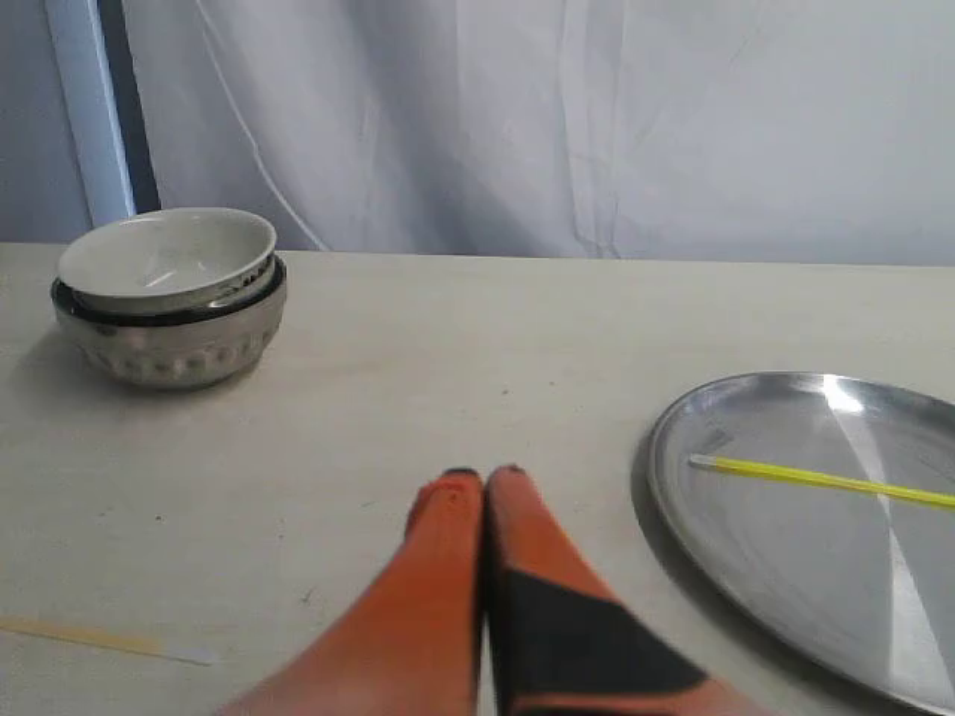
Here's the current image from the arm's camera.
[INFO] sideways offset of the yellow-green stick @ column 731, row 466 from fingertips: 15.3 cm to the right.
[INFO] the plate @ column 846, row 573 left/right from fingers: 18.7 cm to the right.
[INFO] up-down alignment to the plate @ column 846, row 573, tool frame: 17.8 cm down.
[INFO] the plate @ column 846, row 573 along-axis offset from the gripper tips: 20.8 cm.
